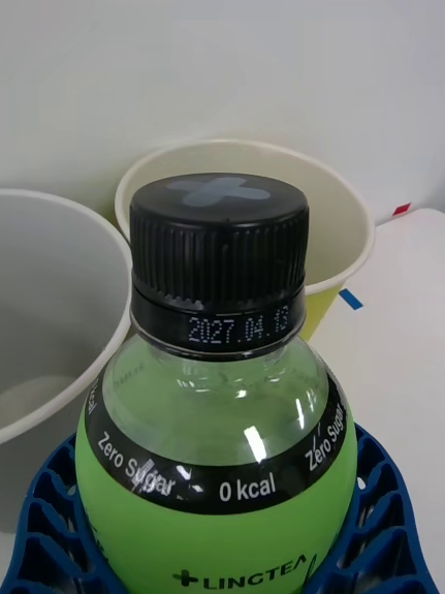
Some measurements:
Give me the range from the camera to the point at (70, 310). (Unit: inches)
roughly 14.4 inches
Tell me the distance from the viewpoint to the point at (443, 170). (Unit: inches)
roughly 27.3 inches
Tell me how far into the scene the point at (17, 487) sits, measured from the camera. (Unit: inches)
roughly 10.0 inches
